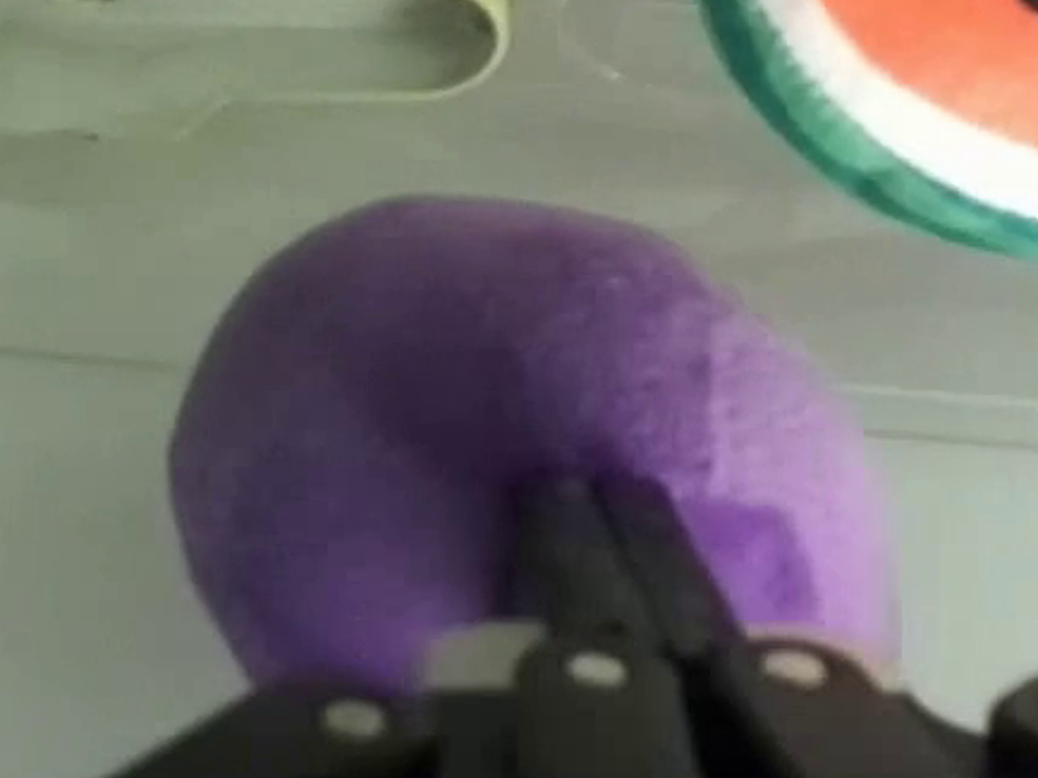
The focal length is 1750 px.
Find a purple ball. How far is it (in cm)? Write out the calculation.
Location: (469, 350)
Opposite edges: (171, 457), (854, 423)
Apparent span = √((854 − 171)² + (457 − 423)²) = 684 px
Real span ≈ 7.0 cm
Depth = focal length × real span ÷ apparent span = 1750 × 7.0 ÷ 684 = 17.9 cm
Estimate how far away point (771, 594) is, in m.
0.161
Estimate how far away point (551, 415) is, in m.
0.167
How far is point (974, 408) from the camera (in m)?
0.299
